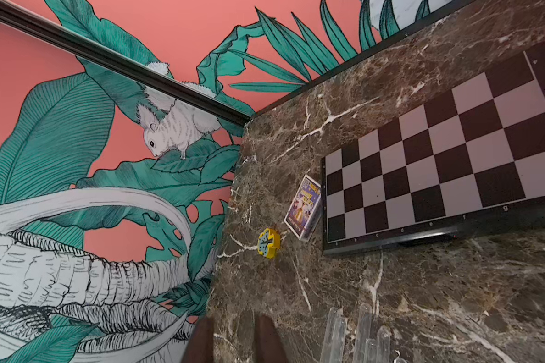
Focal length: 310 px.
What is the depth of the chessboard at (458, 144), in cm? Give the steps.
Actual span ≈ 14.4 cm
Edge pixels: (449, 90), (473, 233)
Span in pixels = √((473 - 449)² + (233 - 90)²) = 145 px
Depth = focal length · actual span / span in pixels = 310 · 14.4 / 145 = 30.8 cm
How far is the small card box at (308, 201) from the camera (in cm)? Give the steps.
Actual span ≈ 8.9 cm
Edge pixels: (294, 234), (317, 182)
Span in pixels = √((317 - 294)² + (234 - 182)²) = 57 px
Depth = focal length · actual span / span in pixels = 310 · 8.9 / 57 = 48.4 cm
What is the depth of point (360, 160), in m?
0.421
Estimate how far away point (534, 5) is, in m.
0.316
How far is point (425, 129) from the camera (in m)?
0.349
